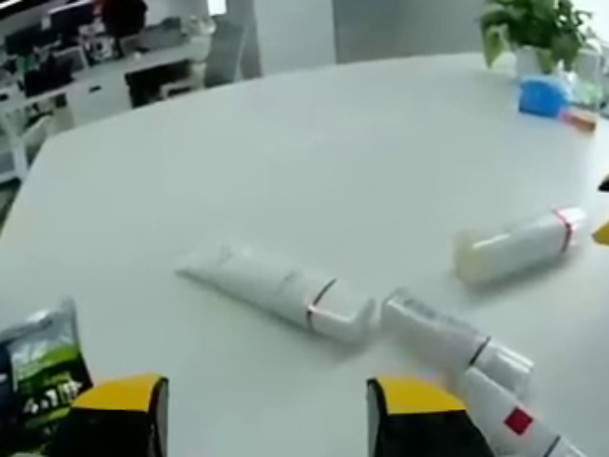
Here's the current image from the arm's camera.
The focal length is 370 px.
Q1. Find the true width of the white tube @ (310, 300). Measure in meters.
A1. 0.044 m

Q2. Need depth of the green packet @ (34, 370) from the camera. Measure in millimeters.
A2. 250 mm

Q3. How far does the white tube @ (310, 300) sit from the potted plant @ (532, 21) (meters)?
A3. 1.032 m

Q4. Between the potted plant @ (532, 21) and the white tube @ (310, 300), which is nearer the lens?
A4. the white tube

